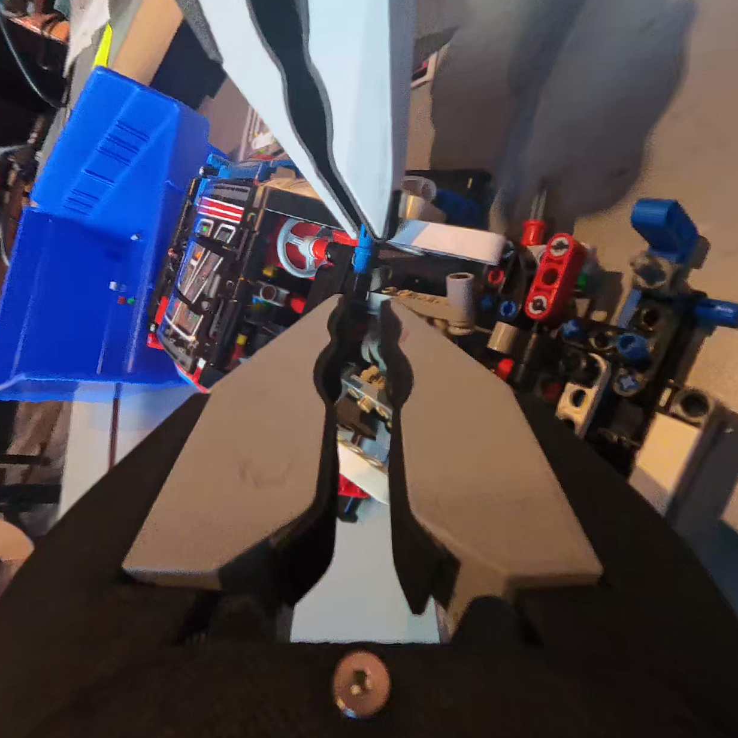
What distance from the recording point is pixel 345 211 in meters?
0.143

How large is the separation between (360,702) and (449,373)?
6.1 centimetres

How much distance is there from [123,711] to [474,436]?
0.061 m

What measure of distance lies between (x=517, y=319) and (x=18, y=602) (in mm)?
116

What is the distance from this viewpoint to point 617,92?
150 millimetres

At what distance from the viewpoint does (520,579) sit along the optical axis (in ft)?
0.214

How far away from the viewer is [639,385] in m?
0.112

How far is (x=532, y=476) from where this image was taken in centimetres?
7.9

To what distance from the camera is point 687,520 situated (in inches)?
4.63

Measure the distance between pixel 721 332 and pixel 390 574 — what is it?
0.132 metres

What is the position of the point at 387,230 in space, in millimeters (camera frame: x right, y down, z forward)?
(5, -41, 142)

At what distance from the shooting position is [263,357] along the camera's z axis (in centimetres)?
10.5

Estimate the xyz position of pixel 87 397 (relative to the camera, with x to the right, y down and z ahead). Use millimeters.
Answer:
(-282, 28, 484)

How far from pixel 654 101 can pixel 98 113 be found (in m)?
0.379

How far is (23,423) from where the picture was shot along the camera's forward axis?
420.9cm

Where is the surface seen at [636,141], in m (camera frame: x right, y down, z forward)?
(0.081, -0.069, 0.143)

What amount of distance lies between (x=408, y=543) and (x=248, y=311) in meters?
0.119

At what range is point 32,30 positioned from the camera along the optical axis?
727mm
